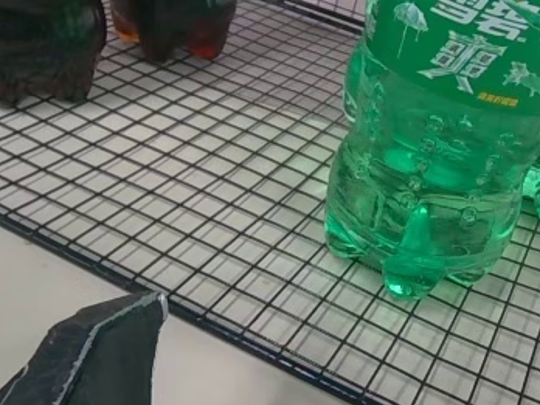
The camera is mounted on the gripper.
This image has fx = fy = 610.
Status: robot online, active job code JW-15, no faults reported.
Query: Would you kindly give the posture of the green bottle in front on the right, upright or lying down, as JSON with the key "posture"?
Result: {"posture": "upright"}
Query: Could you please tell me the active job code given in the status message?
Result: The active job code is JW-15.
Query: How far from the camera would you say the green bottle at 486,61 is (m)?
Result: 0.149
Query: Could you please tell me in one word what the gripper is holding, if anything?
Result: Nothing
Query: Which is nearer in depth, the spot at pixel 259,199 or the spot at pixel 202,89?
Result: spot at pixel 259,199
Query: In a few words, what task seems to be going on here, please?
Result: Picking or arranging drink bottles
